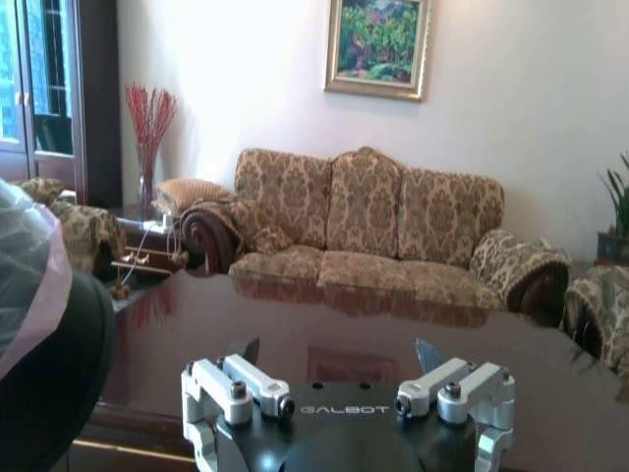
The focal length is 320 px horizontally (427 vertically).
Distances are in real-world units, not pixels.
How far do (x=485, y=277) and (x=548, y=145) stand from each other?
3.866ft

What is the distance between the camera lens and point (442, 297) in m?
1.82

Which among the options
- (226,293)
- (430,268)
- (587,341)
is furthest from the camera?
(430,268)

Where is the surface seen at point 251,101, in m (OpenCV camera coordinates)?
(-0.569, -0.901, 2.722)

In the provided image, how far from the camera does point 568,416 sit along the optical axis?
87.0cm

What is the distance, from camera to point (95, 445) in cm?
77.5

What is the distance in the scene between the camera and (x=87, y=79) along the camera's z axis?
2.46 m

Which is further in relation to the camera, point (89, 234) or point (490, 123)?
point (490, 123)

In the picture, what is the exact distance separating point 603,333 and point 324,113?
2090mm

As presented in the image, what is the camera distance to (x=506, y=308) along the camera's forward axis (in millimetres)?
1813

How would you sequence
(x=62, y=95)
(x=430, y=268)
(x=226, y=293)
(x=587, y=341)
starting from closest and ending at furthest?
(x=226, y=293) → (x=587, y=341) → (x=430, y=268) → (x=62, y=95)

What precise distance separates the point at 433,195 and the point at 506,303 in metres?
0.80

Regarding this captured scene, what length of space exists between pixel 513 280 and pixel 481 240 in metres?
0.56

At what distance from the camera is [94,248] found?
1.46m

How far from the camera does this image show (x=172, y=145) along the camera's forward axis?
9.297ft

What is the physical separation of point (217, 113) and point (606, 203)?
3262 mm

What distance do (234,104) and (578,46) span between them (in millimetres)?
2749

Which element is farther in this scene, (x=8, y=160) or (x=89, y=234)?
(x=8, y=160)

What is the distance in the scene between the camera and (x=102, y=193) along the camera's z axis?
2.70 meters

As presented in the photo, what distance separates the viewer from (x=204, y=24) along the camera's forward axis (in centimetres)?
267.3

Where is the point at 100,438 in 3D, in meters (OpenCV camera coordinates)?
(-0.526, 0.355, 0.767)

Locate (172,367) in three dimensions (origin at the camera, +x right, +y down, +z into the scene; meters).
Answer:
(-0.405, 0.261, 0.888)

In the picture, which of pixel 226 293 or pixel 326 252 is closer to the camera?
pixel 226 293
